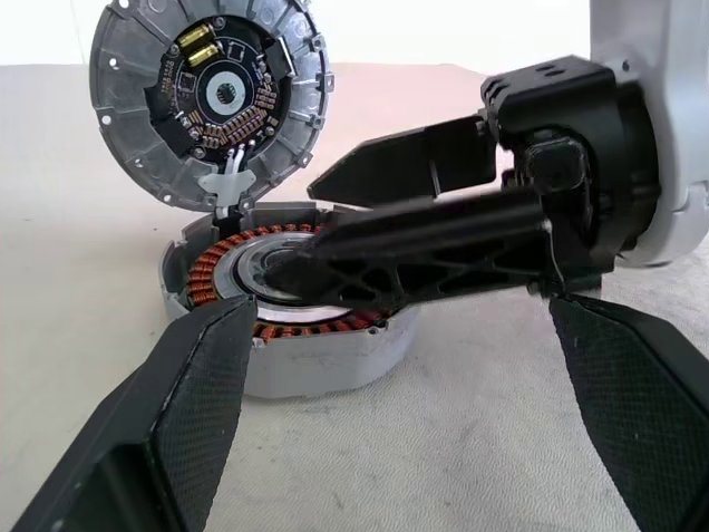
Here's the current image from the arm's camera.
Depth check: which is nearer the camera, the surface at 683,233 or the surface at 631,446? the surface at 631,446
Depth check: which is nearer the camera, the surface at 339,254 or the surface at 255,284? the surface at 339,254
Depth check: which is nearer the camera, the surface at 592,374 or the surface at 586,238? the surface at 592,374
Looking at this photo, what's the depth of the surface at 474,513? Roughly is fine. 11 centimetres
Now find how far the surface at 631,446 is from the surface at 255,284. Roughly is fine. 10 centimetres
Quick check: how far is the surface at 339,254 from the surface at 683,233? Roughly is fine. 8 centimetres
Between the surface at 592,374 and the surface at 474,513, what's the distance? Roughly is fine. 5 centimetres
